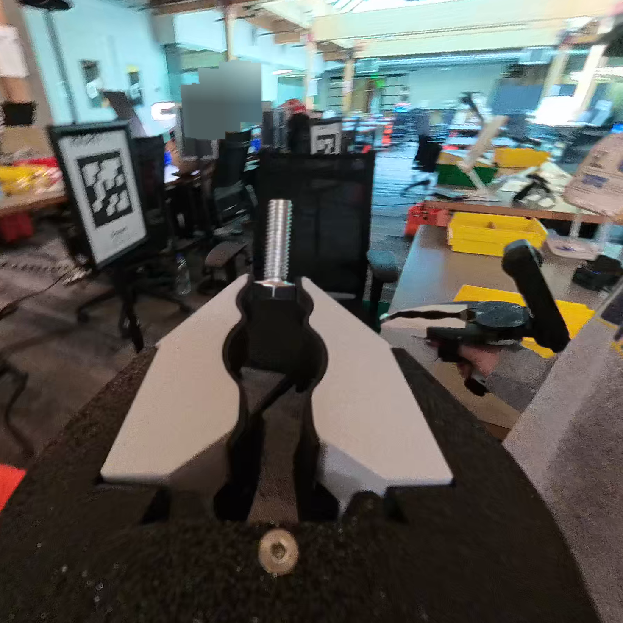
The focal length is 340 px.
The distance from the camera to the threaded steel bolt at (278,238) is 129 millimetres.
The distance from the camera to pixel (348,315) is 110 millimetres.
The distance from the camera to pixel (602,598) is 200 millimetres.
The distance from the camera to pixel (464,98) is 2839 millimetres.
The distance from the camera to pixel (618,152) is 1310 millimetres.
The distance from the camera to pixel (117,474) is 59 millimetres.
